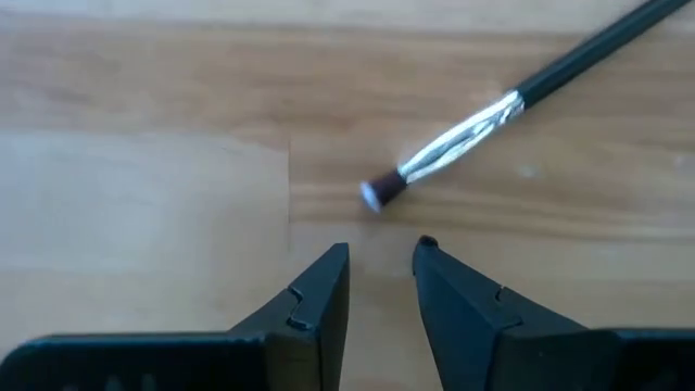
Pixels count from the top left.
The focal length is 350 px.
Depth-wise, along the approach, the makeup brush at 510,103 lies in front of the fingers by 0.013 meters.
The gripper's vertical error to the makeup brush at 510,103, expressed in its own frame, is 0.045 meters up.
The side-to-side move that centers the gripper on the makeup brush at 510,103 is 0.037 meters to the right.
